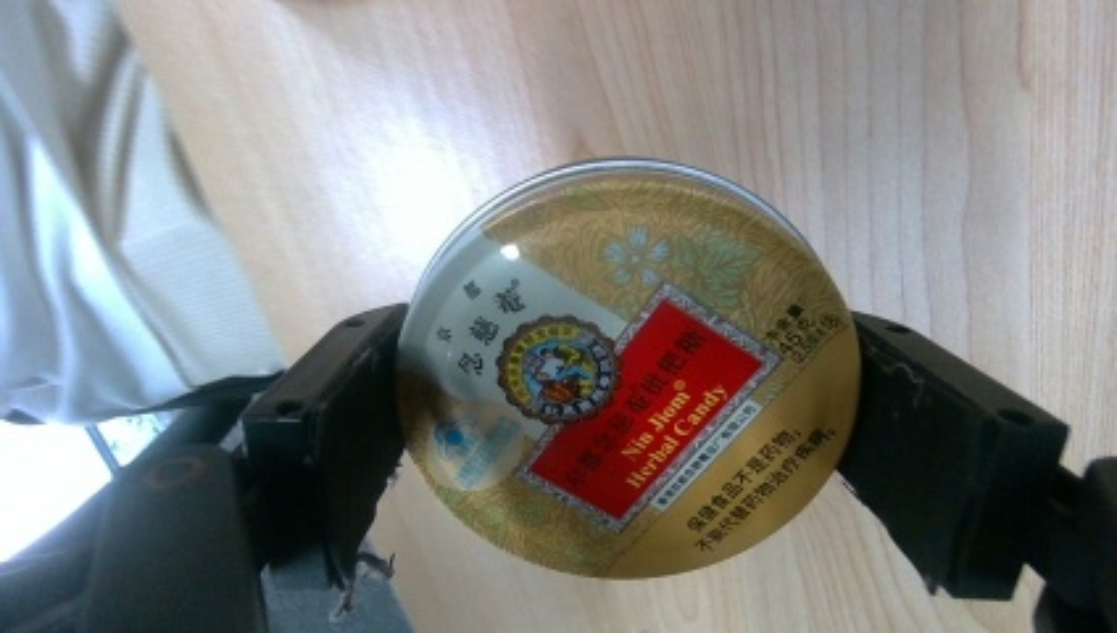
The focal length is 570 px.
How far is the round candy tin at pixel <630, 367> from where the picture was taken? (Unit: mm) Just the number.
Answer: 80
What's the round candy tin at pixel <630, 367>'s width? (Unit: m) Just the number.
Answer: 0.07
